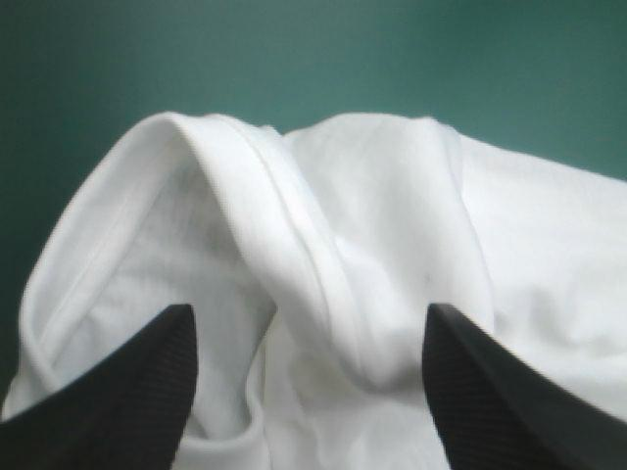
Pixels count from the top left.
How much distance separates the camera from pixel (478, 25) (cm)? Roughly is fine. Roughly 23 cm.
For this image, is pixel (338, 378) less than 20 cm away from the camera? Yes.
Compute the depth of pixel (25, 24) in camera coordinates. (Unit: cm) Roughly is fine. Roughly 17 cm.
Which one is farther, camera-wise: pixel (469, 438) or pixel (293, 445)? Pixel (293, 445).
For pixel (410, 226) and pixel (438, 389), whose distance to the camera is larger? Pixel (410, 226).
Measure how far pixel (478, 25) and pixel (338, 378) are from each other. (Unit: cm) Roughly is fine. Roughly 17 cm.
